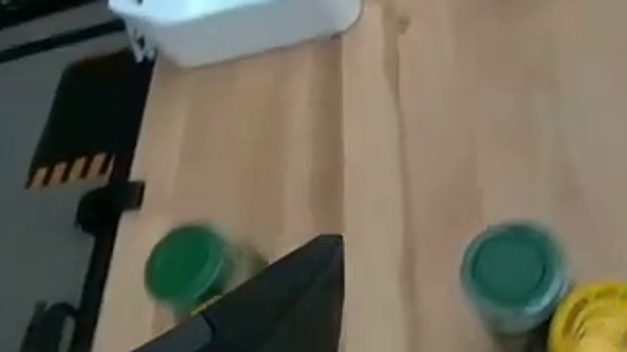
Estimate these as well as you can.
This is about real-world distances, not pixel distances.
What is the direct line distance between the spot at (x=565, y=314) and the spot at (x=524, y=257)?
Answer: About 3.0 centimeters apart.
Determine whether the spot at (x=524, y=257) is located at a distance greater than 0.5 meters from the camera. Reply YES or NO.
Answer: NO
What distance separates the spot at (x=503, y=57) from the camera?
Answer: Estimated at 45.1 centimeters.
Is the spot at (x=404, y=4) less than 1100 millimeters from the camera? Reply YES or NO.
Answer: YES
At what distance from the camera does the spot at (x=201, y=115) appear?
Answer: 54.9 centimeters, roughly.
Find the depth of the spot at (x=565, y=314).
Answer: It's roughly 23.8 centimeters from the lens.
